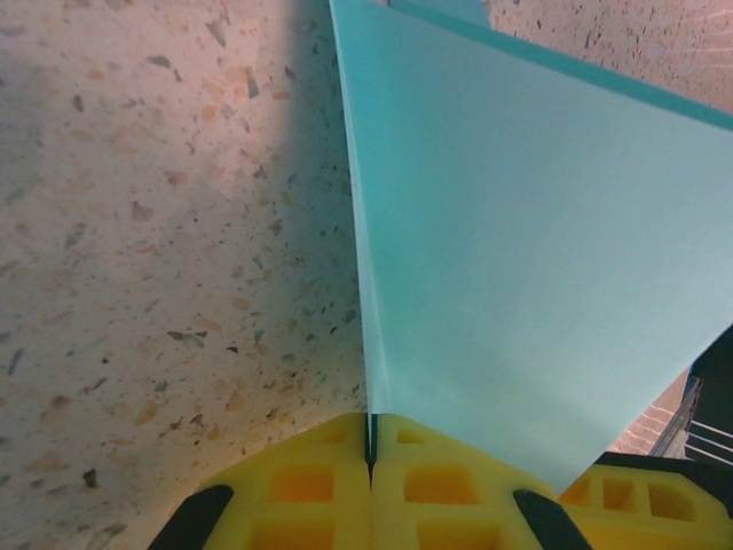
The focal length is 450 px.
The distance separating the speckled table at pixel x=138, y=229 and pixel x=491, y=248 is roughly 7 cm.
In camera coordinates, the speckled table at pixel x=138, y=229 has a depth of 7 cm.
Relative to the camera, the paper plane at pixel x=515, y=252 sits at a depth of 9 cm.
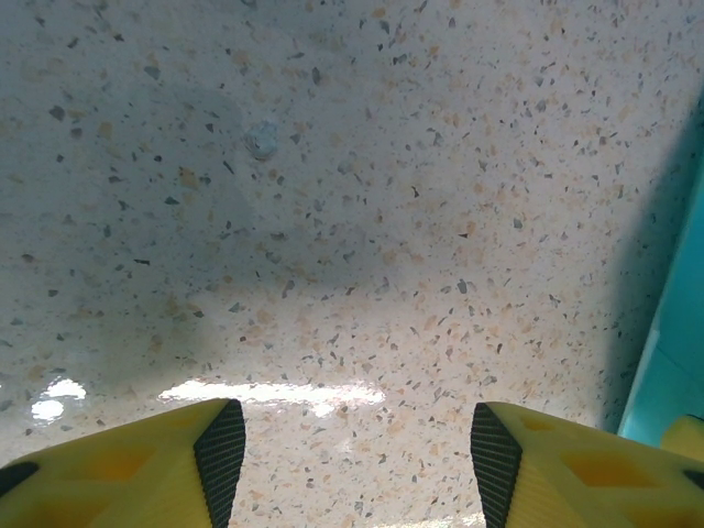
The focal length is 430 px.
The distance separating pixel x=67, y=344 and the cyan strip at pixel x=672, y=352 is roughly 18 cm.
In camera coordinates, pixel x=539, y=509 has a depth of 6 cm.
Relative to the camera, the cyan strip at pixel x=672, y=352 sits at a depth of 15 cm.
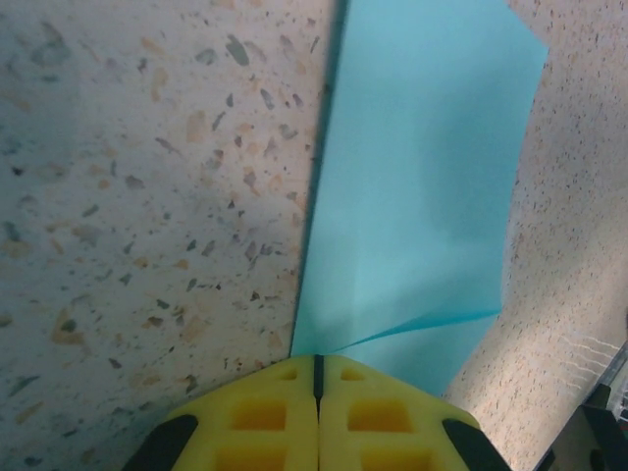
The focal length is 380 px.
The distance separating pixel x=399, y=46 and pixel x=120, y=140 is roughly 7 cm.
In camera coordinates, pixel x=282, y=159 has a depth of 8 cm.
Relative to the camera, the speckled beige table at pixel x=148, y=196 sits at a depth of 6 cm.
